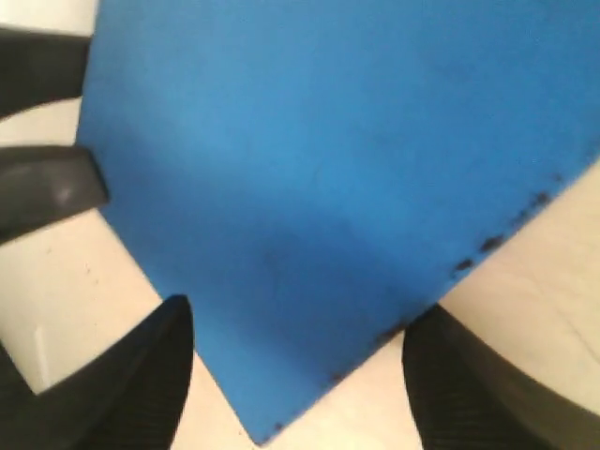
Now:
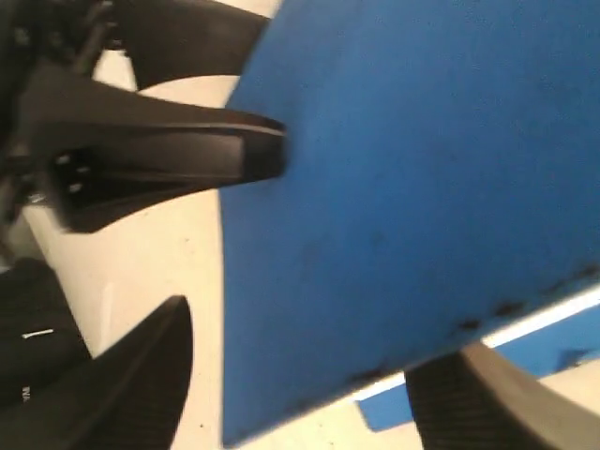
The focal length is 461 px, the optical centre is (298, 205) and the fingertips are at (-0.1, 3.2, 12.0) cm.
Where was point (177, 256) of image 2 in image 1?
[85, 289]
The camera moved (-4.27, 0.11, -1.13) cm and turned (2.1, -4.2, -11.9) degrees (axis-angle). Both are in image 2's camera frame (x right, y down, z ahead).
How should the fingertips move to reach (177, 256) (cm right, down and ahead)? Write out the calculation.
In image 1: (85, 289)
Lens distortion: small
With the camera's turn undone = (85, 289) rotated by (-2.1, 4.2, 11.9) degrees = (110, 262)
Shift in x = 110 - 177 = -67 px
Pixels from centre = 110 - 298 = -188 px
Depth = (focal length × move right - pixels from centre × move ahead) / shift = (461 × (-4.27) - (-188) × (-1.13)) / (-67) = (-1968.47 - 212.44) / (-67) = -2180.91 / (-67) = 32.6 cm
Right of the camera = (x - centre x) × depth / focal length = (177 - 298) × 32.6 / 461 = -8.6 cm
Down from the camera = (y - centre y) × depth / focal length = (256 - 205) × 32.6 / 461 = 3.6 cm
Offset = (right, down, depth) - fingertips = (-8.6, 3.6, 32.6) - (-0.1, 3.2, 12.0) = (-8.5, 0.4, 20.6) cm
Would the fingertips close on that exact spot? no
